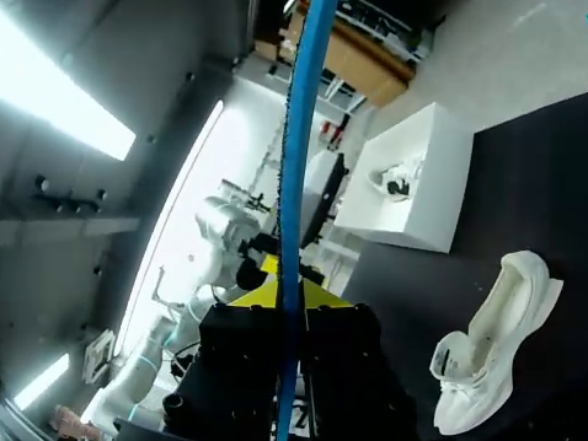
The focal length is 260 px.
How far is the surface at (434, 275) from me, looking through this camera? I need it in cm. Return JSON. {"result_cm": 49.6}
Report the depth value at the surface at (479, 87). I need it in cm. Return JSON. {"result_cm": 144.2}
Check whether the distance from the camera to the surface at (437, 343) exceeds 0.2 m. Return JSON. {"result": true}
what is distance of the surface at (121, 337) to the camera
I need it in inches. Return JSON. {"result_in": 161.3}
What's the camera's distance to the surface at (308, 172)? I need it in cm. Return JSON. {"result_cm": 189.6}
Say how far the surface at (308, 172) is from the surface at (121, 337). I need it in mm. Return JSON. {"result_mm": 5095}
